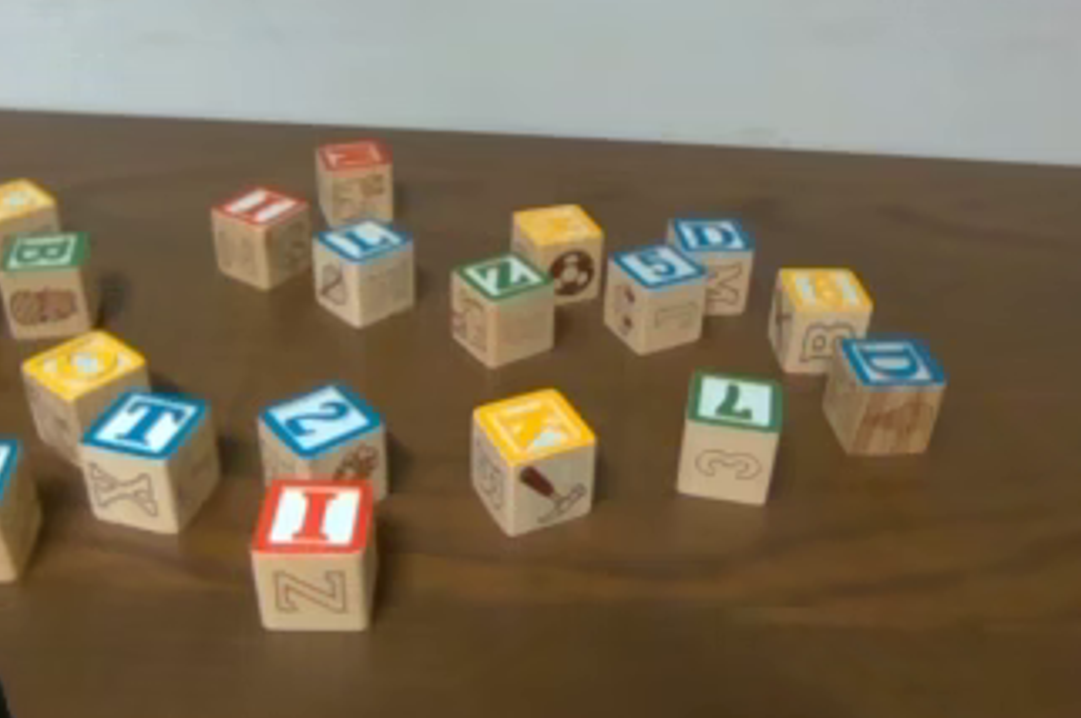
In standard pixel coordinates, does the yellow block at (x=95, y=357) have a larger x-coordinate than the cube at (x=535, y=447)?
Answer: no
Suppose the yellow block at (x=95, y=357) gets nudged to the right in the picture; would it end up more centred?
Answer: yes
